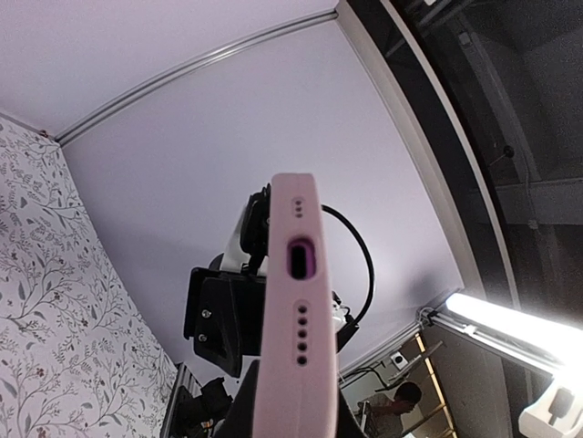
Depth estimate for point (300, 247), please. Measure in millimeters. 72 mm
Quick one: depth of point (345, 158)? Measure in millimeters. 892 mm
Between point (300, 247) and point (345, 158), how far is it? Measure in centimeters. 85.4 cm
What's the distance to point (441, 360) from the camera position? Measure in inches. 148.6 in
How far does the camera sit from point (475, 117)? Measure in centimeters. 215.7 cm
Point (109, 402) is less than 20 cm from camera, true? No
